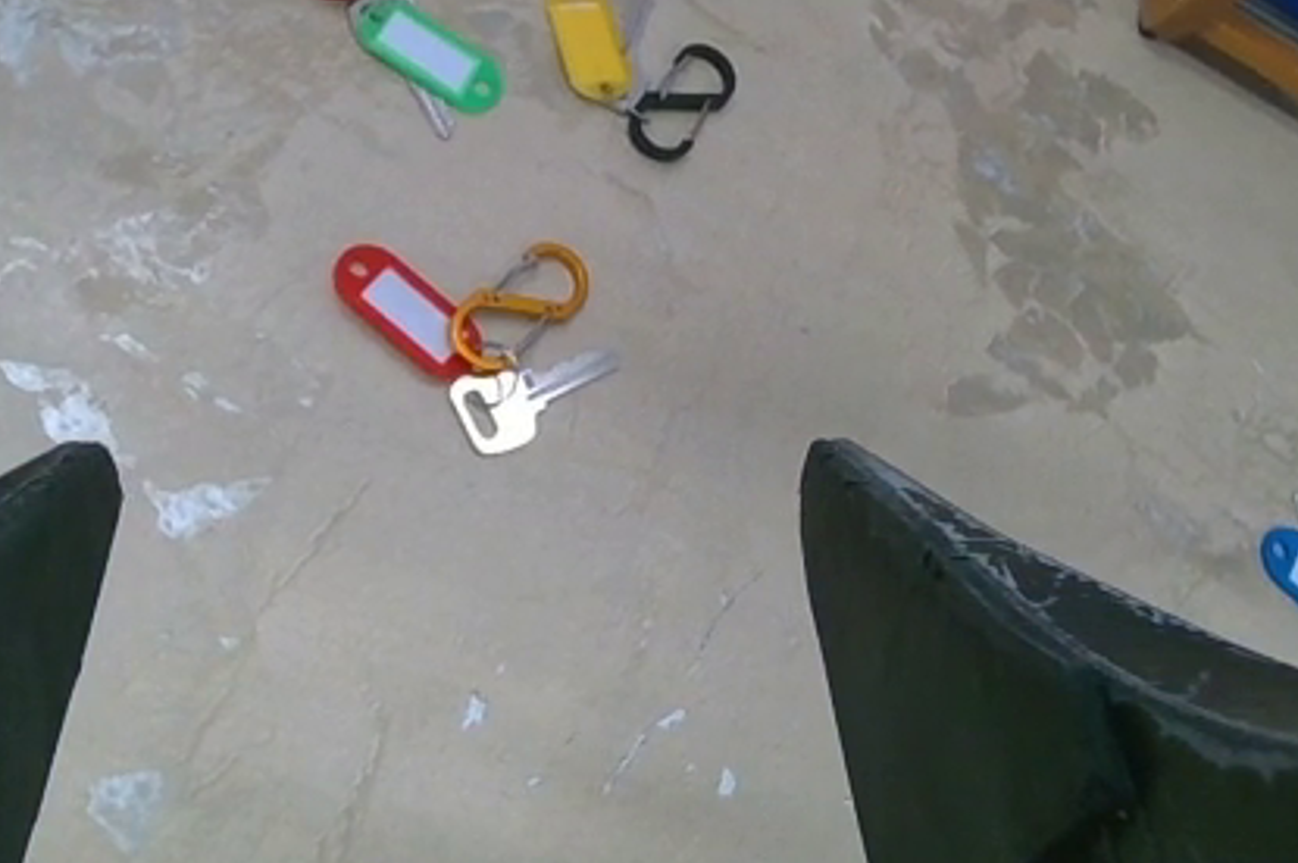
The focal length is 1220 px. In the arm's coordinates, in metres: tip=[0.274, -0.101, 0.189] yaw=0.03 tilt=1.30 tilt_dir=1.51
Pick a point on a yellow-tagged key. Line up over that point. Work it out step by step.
Yellow-tagged key: at (580, 4)
Going straight down, the gripper lands at: (267, 666)
Gap right in the picture ≈ 0.083 m
Gap up in the picture ≈ 0.213 m
Picture right, in the arm's axes = (cos(yaw), sin(yaw)) = (cos(0.03), sin(0.03)) = (1.000, 0.030)
Picture up, in the arm's axes = (-sin(yaw), cos(yaw)) = (-0.030, 1.000)
Move = gap right * picture right + gap up * picture up = 0.083 * (1.000, 0.030) + 0.213 * (-0.030, 1.000) = (0.077, 0.215) m
Goal = tip + move = (0.274, -0.101) + (0.077, 0.215) = (0.351, 0.114) m
Length of the move = sqrt(0.077^2 + 0.215^2) = 0.228 m
Lined up before the move (within 0.02 m)? 0.228 >= 0.02, so no
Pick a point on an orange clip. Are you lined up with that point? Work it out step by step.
Orange clip: at (495, 301)
Going straight down, the gripper lands at: (267, 666)
Gap right in the picture ≈ 0.055 m
Gap up in the picture ≈ 0.101 m
Picture right, in the arm's axes = (cos(yaw), sin(yaw)) = (cos(0.03), sin(0.03)) = (1.000, 0.030)
Picture up, in the arm's axes = (-sin(yaw), cos(yaw)) = (-0.030, 1.000)
Move = gap right * picture right + gap up * picture up = 0.055 * (1.000, 0.030) + 0.101 * (-0.030, 1.000) = (0.052, 0.103) m
Goal = tip + move = (0.274, -0.101) + (0.052, 0.103) = (0.326, 0.002) m
Length of the move = sqrt(0.052^2 + 0.103^2) = 0.115 m
Lined up (within 0.02 m)? 0.115 >= 0.02, so no
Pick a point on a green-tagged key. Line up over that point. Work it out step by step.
Green-tagged key: at (439, 60)
Going straight down, the gripper lands at: (267, 666)
Gap right in the picture ≈ 0.036 m
Gap up in the picture ≈ 0.181 m
Picture right, in the arm's axes = (cos(yaw), sin(yaw)) = (cos(0.03), sin(0.03)) = (1.000, 0.030)
Picture up, in the arm's axes = (-sin(yaw), cos(yaw)) = (-0.030, 1.000)
Move = gap right * picture right + gap up * picture up = 0.036 * (1.000, 0.030) + 0.181 * (-0.030, 1.000) = (0.031, 0.182) m
Goal = tip + move = (0.274, -0.101) + (0.031, 0.182) = (0.305, 0.081) m
Length of the move = sqrt(0.031^2 + 0.182^2) = 0.185 m
Lined up before the move (within 0.02 m)? 0.185 >= 0.02, so no
